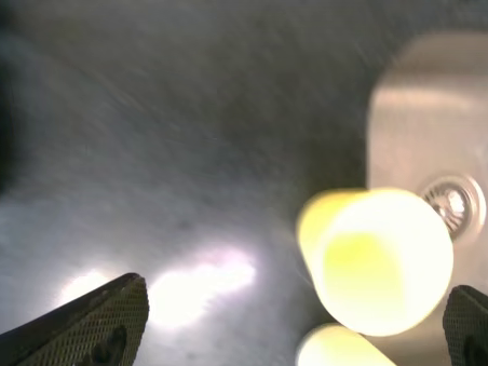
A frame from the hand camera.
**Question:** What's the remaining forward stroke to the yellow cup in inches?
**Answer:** around 4.6 inches

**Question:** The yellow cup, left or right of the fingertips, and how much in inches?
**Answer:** 2.3 inches to the right

